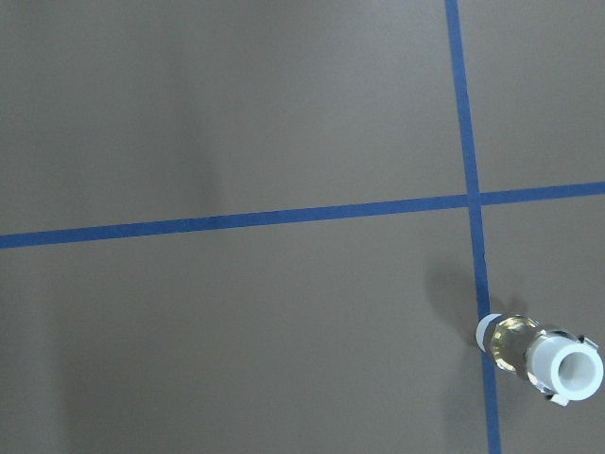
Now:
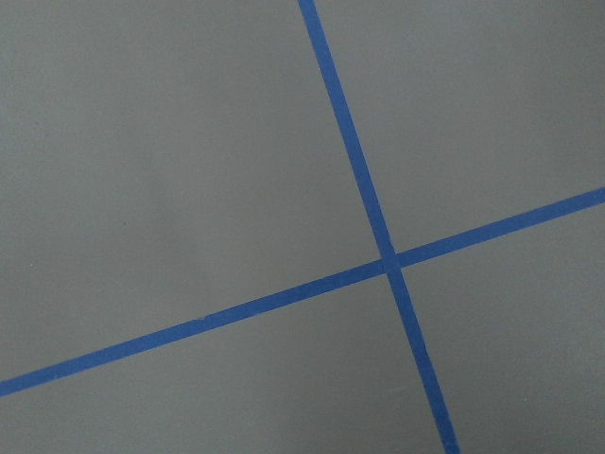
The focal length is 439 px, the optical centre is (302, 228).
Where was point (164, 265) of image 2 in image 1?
out of view
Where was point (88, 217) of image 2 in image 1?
out of view
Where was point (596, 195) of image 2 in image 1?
[157, 228]
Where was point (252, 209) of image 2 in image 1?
out of view
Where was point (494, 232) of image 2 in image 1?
[62, 240]
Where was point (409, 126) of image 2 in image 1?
[10, 130]
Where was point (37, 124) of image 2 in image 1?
out of view
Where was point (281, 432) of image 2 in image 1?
out of view
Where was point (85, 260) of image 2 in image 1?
out of view
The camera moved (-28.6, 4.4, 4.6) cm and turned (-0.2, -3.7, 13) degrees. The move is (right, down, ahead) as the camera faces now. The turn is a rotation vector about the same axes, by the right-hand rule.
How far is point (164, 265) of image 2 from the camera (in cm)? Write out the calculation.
Match in image 1: out of view, so can't triangulate
Depth by eye ≈ 30.5 cm
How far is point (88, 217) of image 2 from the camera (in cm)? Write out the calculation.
Match in image 1: out of view, so can't triangulate
Depth by eye ≈ 30.7 cm
